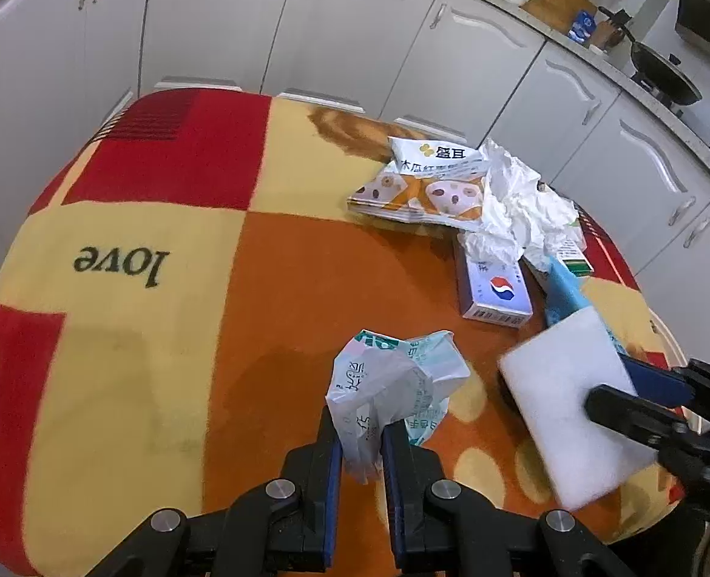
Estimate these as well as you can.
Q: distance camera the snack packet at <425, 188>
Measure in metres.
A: approx. 0.223 m
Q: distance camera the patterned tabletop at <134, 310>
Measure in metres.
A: approx. 0.160 m
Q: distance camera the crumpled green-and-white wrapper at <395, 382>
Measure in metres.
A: approx. 0.109 m
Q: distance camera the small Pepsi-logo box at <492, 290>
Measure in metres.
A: approx. 0.224 m
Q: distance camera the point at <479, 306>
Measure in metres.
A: approx. 0.216 m
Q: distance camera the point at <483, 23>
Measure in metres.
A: approx. 1.035 m
